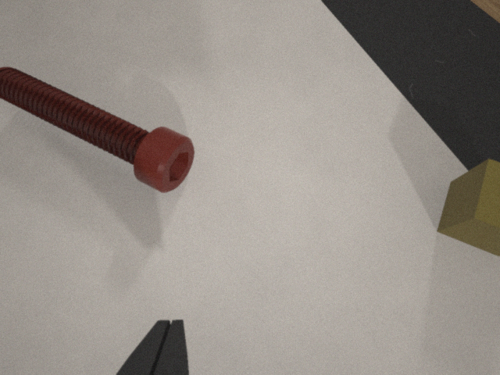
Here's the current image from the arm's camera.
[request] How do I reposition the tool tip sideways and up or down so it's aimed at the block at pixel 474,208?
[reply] Right by 9.7 cm, up by 3.4 cm.
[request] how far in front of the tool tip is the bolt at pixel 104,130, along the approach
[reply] 5.0 cm.
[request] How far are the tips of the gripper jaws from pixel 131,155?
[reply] 7.0 cm.
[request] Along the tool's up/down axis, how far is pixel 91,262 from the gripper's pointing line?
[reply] Up by 0.5 cm.
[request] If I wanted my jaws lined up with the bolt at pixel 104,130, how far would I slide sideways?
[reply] Left by 3.5 cm.
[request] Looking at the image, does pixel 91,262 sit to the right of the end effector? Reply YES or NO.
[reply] NO.
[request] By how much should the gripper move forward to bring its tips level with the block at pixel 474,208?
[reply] 1.7 cm.
